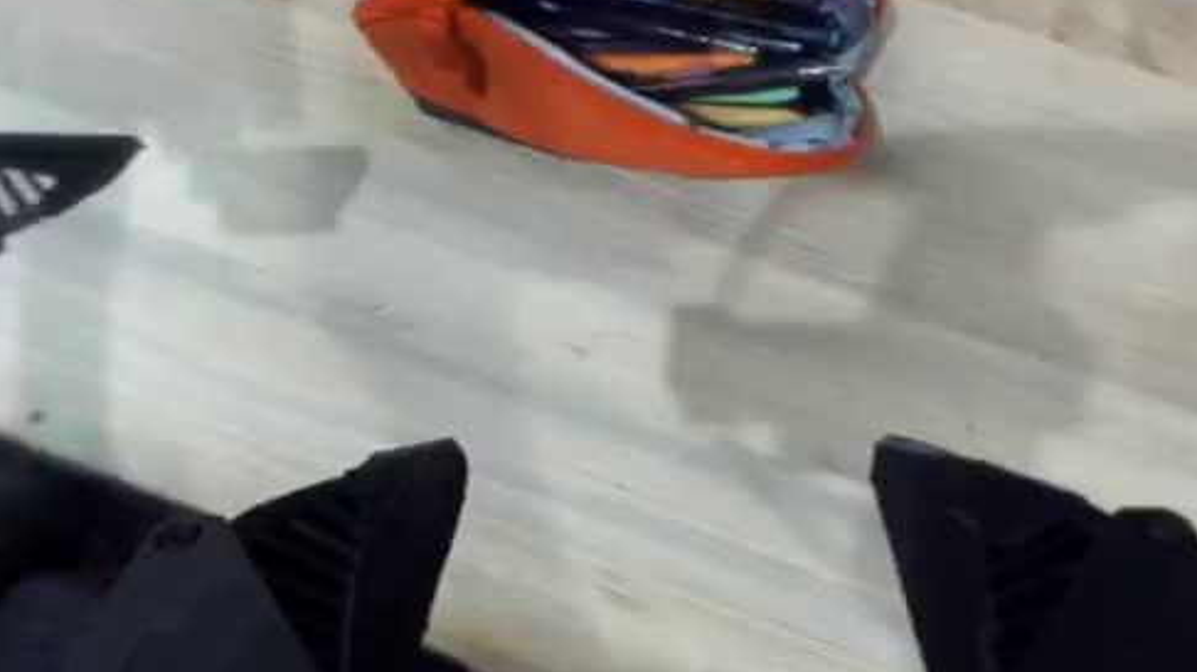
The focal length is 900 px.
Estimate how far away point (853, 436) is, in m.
0.461
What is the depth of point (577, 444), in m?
0.485
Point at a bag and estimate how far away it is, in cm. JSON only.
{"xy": [577, 92], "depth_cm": 35.5}
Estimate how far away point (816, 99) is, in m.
0.396
